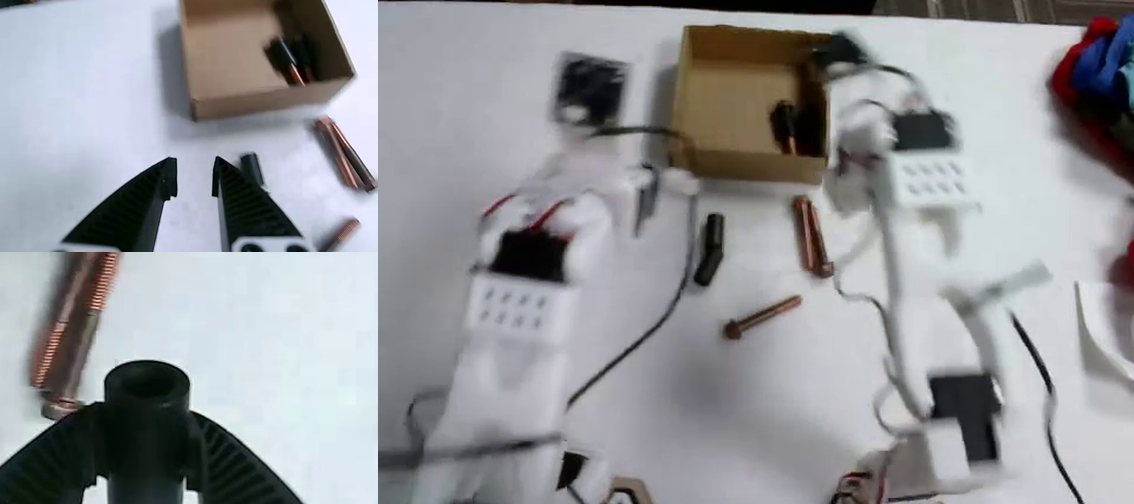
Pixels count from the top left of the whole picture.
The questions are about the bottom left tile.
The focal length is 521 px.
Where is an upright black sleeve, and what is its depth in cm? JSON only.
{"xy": [147, 409], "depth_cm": 11.8}
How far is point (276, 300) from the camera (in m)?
0.225
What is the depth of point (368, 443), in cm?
23.9
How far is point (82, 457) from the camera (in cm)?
11.7
